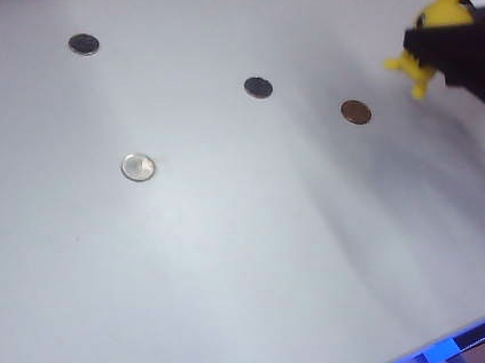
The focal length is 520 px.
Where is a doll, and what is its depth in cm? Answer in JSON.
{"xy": [443, 14], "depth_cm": 27.5}
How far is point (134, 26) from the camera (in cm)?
34.8
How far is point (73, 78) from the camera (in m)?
0.315
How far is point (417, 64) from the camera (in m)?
0.291
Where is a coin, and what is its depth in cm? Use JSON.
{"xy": [354, 111], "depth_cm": 33.8}
